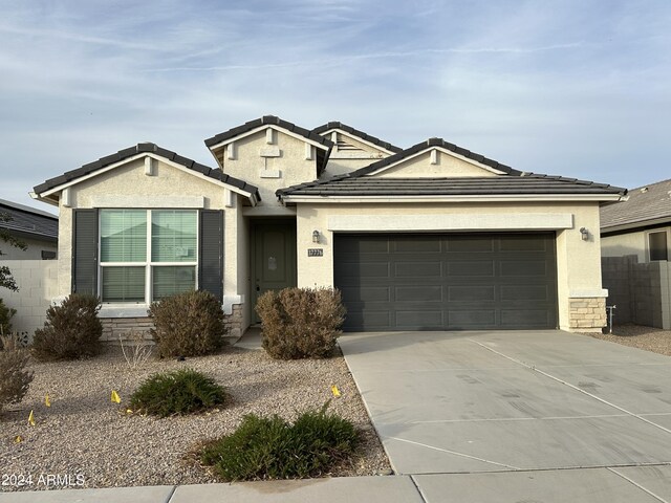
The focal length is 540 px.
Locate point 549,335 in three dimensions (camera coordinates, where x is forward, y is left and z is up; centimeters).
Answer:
(1145, -456, -179)

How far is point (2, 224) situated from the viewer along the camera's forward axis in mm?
15344

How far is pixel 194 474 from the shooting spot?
14.6ft

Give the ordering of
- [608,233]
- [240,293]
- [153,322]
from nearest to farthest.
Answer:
[153,322], [240,293], [608,233]

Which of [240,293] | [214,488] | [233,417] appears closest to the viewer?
[214,488]

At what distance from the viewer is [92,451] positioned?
4.96 metres

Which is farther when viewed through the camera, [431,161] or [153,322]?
[431,161]

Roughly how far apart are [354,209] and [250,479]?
328 inches

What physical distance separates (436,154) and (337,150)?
3.85 metres

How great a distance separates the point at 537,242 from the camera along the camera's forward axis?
12.5 metres

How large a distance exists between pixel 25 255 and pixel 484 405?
15.6 meters

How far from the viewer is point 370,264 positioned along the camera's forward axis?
487 inches

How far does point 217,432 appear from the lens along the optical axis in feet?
17.7

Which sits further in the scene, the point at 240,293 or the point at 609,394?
the point at 240,293

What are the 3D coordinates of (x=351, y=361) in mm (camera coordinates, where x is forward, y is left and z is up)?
(8797, -265, -1789)

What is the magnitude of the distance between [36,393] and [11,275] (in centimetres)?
477

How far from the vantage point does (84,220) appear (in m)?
11.0

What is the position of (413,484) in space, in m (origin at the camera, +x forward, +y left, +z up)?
(4.20, -0.61, -1.82)

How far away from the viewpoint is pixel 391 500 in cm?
394

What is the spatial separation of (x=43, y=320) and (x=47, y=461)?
289 inches

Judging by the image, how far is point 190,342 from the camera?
9305 mm

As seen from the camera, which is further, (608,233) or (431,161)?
(608,233)

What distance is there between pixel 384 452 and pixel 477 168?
9.83m
